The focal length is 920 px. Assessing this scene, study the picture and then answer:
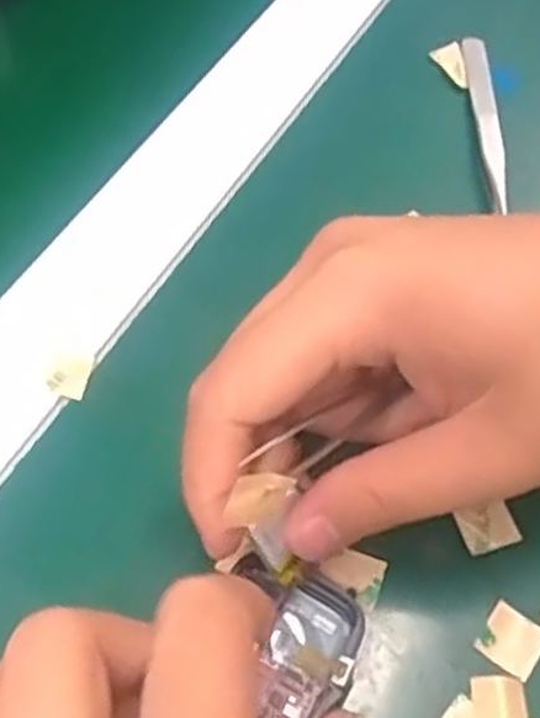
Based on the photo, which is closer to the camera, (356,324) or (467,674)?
(356,324)

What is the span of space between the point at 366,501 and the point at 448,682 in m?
0.06

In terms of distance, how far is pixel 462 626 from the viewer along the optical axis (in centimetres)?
25.1

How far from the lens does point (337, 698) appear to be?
0.753 feet

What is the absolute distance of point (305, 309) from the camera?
8.28 inches

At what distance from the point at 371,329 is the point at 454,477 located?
0.139 feet

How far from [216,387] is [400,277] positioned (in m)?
0.05

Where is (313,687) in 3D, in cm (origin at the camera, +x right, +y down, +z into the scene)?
(1.1, 8.0, 23.3)

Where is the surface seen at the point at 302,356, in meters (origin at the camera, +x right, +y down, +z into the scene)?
(0.007, -0.001, 0.211)

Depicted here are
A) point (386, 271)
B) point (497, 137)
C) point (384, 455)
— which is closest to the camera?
point (386, 271)

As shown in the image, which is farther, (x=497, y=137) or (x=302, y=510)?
(x=497, y=137)

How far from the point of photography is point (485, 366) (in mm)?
209

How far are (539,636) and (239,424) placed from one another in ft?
0.34

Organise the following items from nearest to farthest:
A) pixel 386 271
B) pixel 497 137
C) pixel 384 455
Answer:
pixel 386 271, pixel 384 455, pixel 497 137

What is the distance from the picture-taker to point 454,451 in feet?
0.72

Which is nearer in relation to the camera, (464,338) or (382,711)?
(464,338)

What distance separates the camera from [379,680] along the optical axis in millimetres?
243

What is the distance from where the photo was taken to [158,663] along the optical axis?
0.579ft

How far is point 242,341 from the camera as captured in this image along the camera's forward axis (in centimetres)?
21.5

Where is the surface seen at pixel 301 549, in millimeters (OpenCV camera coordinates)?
(8, 47, 236)

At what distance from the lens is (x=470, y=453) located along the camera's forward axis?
0.22m

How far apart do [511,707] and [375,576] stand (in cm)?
4.6
